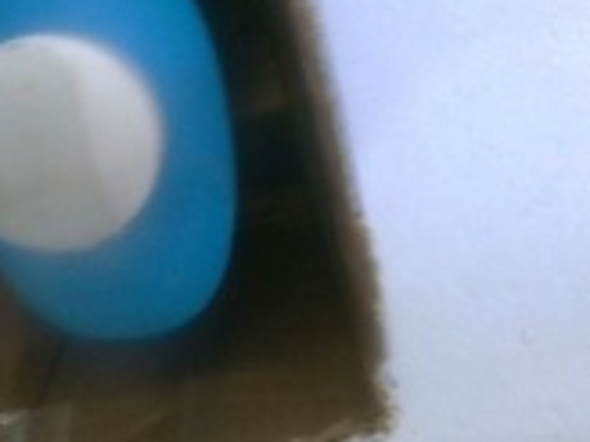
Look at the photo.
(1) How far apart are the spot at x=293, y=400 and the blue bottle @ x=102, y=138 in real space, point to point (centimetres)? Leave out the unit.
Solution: 9.4
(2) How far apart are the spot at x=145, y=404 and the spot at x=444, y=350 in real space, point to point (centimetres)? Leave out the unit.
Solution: 17.0
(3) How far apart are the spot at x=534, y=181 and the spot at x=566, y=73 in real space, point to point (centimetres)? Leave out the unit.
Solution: 4.3
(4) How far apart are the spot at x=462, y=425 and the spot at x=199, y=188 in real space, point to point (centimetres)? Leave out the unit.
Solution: 24.9
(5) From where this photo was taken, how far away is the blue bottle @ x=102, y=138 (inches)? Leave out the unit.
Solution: 4.3
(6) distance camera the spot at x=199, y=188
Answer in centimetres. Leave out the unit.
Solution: 13.6
